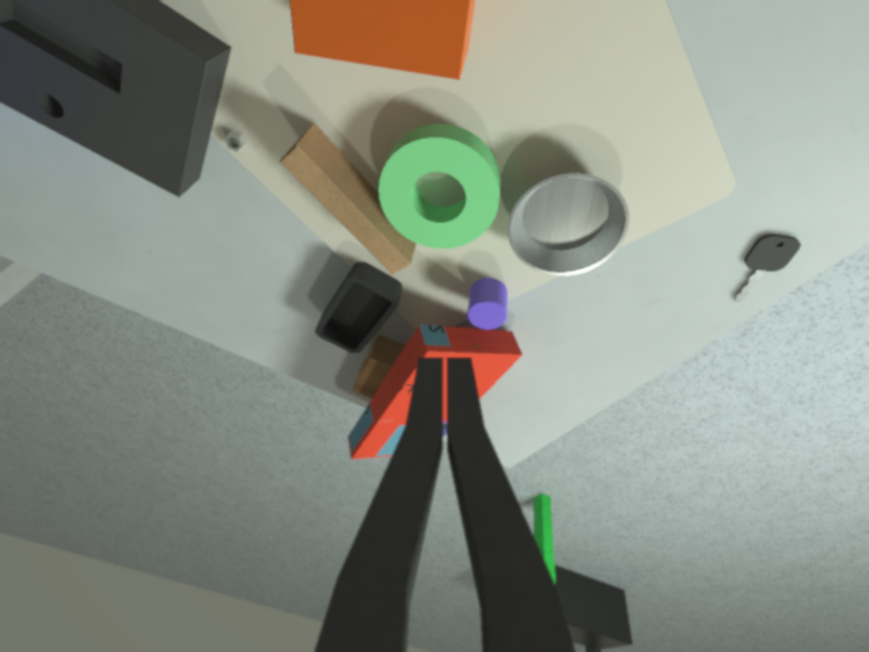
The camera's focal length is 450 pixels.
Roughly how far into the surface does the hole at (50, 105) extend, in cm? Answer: 1cm
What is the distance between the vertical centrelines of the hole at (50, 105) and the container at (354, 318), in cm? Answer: 21cm
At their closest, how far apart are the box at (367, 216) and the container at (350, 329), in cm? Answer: 3cm
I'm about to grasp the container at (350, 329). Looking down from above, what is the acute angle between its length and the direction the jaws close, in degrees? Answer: 57 degrees
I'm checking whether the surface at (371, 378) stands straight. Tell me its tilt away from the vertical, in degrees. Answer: 89 degrees
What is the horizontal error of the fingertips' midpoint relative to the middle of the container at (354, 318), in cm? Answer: 16cm
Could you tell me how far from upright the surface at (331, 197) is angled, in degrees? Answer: 89 degrees
